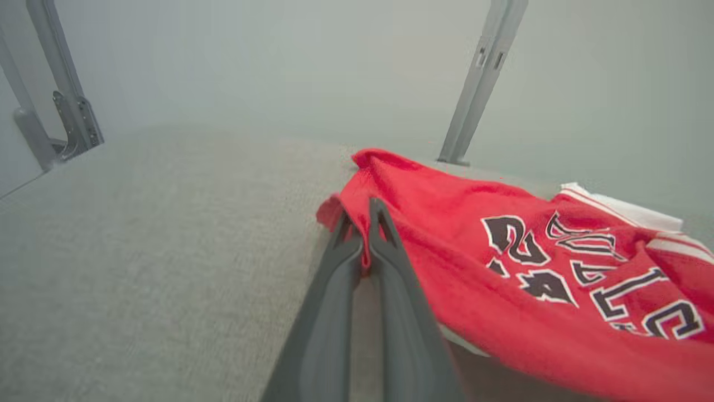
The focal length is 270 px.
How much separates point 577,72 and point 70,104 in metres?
1.133

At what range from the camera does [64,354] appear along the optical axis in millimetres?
132

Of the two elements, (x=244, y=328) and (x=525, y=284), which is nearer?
(x=244, y=328)

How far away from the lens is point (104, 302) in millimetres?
156

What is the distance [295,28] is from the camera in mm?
535

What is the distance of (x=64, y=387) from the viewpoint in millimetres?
122

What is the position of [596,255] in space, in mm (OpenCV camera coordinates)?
(199, 53, 222)

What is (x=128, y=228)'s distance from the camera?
0.665ft

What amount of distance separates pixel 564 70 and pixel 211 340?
711 millimetres

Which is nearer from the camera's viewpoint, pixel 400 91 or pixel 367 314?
pixel 367 314

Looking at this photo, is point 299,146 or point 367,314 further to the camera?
point 299,146

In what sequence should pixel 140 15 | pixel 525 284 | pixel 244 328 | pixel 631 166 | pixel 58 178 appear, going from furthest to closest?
pixel 631 166
pixel 140 15
pixel 58 178
pixel 525 284
pixel 244 328

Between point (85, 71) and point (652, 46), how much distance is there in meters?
1.208

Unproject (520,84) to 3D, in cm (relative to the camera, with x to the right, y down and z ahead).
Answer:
(33.5, -22.5, 55.5)

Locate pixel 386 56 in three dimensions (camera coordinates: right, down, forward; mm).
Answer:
(60, -281, 560)

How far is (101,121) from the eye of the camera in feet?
2.178

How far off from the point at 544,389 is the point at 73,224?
13.37 inches

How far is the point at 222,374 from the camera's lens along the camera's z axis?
0.139 meters

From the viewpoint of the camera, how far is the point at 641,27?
480mm

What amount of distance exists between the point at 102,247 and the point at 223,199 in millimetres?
90

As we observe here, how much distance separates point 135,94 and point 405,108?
0.636 m

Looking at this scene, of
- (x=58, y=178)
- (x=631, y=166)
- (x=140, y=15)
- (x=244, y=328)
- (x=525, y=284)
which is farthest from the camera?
(x=631, y=166)

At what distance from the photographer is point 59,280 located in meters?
0.162
